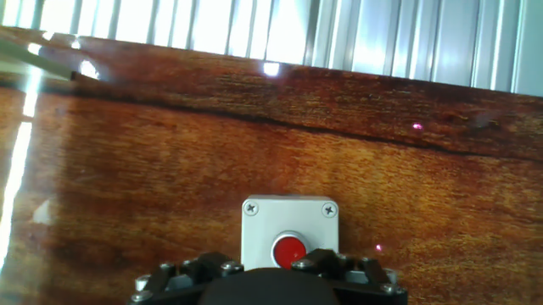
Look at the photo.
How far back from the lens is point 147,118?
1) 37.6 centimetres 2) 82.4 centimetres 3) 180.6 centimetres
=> 1
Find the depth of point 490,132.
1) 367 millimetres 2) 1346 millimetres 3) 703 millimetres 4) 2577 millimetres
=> 1
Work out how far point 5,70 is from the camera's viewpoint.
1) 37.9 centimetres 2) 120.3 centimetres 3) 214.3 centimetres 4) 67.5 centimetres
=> 1
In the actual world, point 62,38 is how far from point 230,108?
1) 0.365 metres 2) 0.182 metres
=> 2
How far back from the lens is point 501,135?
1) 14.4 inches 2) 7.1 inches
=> 1
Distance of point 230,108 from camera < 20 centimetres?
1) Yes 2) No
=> 2
